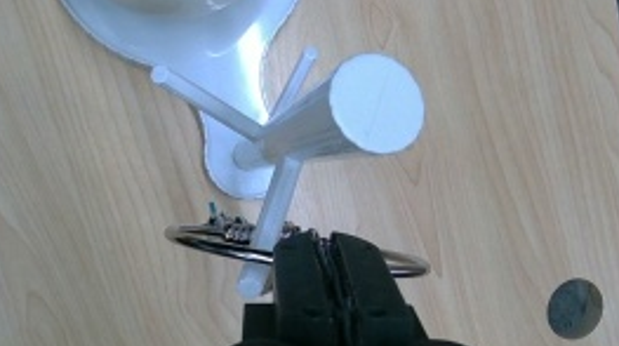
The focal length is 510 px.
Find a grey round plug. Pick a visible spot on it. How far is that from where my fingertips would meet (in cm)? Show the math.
Where the fingertips would meet: at (317, 272), depth: about 11.2 cm
Grey round plug: at (575, 311), depth: about 41.1 cm
Ahead = object depth - fingertip depth = 41.1 - 11.2 = 29.9 cm
Right of the fingertips: about 23.2 cm
Down from the fingertips: about 5.0 cm
Straight-line distance = sqrt(ahead^2 + right^2 + down^2) = sqrt(29.9^2 + 23.2^2 + 5.0^2) = 38.2 cm
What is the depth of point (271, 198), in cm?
15.5
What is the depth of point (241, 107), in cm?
34.1
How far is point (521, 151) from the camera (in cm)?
38.1
